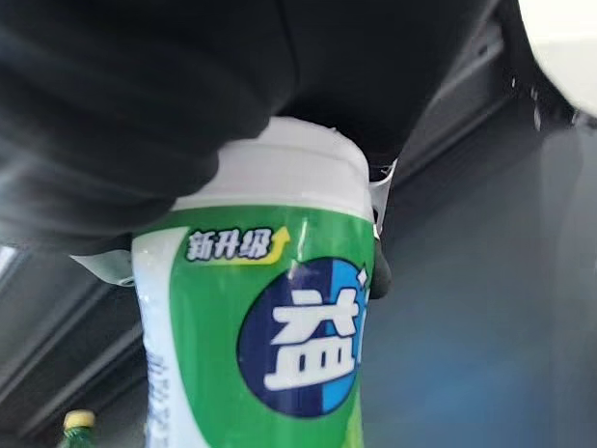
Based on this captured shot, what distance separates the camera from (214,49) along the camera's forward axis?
50 millimetres

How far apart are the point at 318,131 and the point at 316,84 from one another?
10 mm

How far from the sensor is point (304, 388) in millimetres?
65

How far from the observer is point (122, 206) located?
63 mm

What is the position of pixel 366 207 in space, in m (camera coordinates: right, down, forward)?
(0.018, -0.004, 0.081)

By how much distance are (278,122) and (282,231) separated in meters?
0.026

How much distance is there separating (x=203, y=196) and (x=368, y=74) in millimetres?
45

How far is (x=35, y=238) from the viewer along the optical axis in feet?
0.210

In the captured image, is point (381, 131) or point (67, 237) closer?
point (67, 237)

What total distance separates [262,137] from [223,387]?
55 millimetres

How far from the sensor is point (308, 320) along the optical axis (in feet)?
0.220

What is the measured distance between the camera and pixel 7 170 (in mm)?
52

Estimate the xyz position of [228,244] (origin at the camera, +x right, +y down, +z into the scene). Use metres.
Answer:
(-0.015, 0.005, 0.065)

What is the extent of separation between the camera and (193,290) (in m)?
0.064

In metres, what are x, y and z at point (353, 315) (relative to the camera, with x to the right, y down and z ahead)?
(0.014, 0.023, 0.077)

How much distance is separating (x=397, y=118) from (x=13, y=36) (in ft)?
0.251

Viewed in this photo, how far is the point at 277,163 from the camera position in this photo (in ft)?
0.228

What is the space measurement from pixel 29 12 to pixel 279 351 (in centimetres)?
6.8

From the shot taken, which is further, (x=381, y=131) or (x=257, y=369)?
(x=381, y=131)

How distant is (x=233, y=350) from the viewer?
0.063 meters
